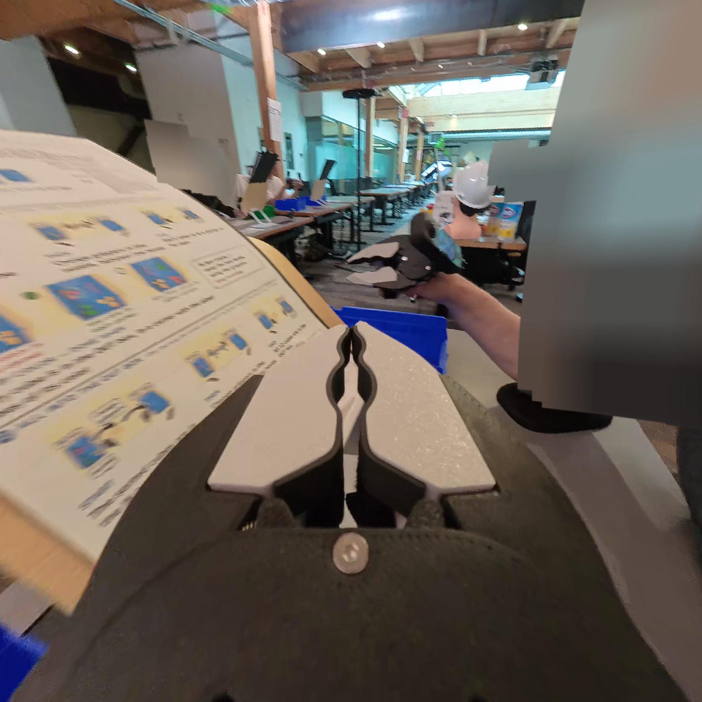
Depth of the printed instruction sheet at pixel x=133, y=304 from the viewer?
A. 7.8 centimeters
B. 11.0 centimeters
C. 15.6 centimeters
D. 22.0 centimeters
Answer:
D.
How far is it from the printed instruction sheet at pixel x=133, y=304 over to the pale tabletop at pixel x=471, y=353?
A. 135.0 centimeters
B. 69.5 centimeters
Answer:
B.
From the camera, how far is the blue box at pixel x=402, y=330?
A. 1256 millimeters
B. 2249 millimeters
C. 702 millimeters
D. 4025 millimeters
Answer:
C.
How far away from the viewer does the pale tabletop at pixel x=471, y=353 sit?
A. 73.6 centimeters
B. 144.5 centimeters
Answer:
A.
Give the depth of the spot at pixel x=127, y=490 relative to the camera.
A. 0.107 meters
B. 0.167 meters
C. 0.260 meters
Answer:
B.
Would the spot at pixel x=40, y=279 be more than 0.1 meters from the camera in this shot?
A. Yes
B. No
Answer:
A.
